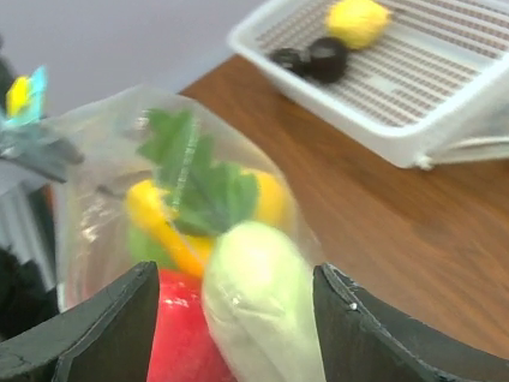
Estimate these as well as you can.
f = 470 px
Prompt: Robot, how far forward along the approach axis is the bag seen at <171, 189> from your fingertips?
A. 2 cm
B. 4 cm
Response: B.

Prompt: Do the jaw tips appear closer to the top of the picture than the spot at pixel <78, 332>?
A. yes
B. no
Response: A.

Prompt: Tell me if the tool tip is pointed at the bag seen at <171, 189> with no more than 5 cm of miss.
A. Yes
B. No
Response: A.

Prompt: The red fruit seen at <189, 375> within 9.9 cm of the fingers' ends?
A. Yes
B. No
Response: A.

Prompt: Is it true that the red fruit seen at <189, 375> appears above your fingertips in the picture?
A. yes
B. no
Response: B.

